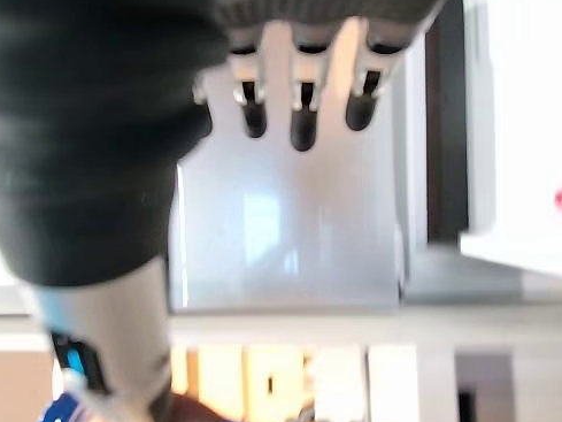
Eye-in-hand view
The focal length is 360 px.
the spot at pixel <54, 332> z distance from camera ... 3.8 inches
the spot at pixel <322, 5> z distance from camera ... 3.0 inches
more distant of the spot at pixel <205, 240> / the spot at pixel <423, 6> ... the spot at pixel <205, 240>
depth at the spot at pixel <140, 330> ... 4.1 inches
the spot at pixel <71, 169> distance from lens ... 2.3 inches
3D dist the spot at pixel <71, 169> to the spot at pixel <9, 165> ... 0.4 inches
